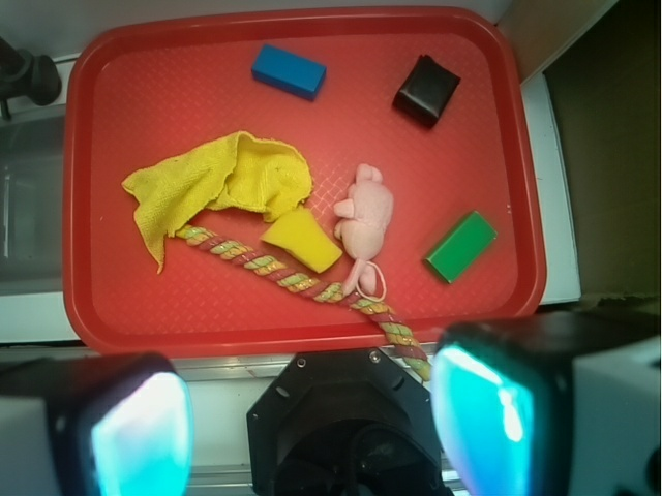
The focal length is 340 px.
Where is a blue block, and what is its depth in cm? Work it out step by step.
Location: (289, 70)
Endpoints: (256, 59), (320, 84)
Size in pixels = √((320 - 256)² + (84 - 59)²) = 69 px
Physical size ≈ 6.1 cm
Distance from the camera = focal length · physical size / size in pixels = 340 · 6.1 / 69 = 30.1 cm
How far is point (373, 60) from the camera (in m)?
0.31
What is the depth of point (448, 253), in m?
0.28
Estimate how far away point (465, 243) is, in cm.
28.5
